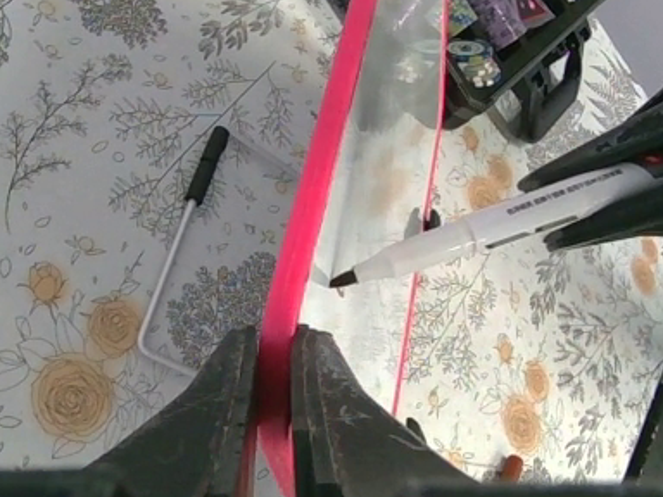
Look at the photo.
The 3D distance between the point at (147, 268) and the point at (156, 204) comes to 4 cm.
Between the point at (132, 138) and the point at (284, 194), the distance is 10 cm.
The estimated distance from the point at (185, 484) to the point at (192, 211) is 34 cm.
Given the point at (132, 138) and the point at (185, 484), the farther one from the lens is the point at (132, 138).
